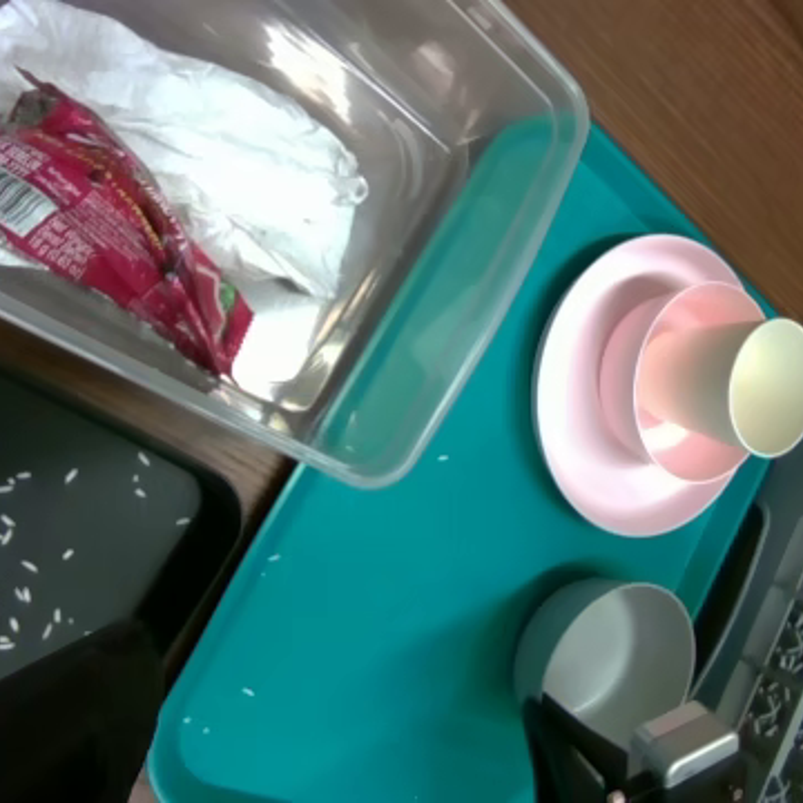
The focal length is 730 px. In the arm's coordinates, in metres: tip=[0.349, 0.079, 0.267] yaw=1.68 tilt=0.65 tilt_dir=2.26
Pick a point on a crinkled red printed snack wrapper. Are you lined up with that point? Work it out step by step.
Crinkled red printed snack wrapper: at (39, 179)
Where the gripper would land if lowered vertically: (181, 412)
Gap right in the picture ≈ -0.050 m
Gap up in the picture ≈ 0.089 m
Picture right, in the arm's axes = (cos(yaw), sin(yaw)) = (cos(1.68), sin(1.68)) = (-0.109, 0.994)
Picture up, in the arm's axes = (-sin(yaw), cos(yaw)) = (-0.994, -0.109)
Move = gap right * picture right + gap up * picture up = -0.050 * (-0.109, 0.994) + 0.089 * (-0.994, -0.109) = (-0.083, -0.059) m
Goal = tip + move = (0.349, 0.079) + (-0.083, -0.059) = (0.266, 0.020) m
Distance to move = sqrt((-0.083)^2 + (-0.059)^2) = 0.102 m
Lined up (within 0.02 m)? 0.102 >= 0.02, so no
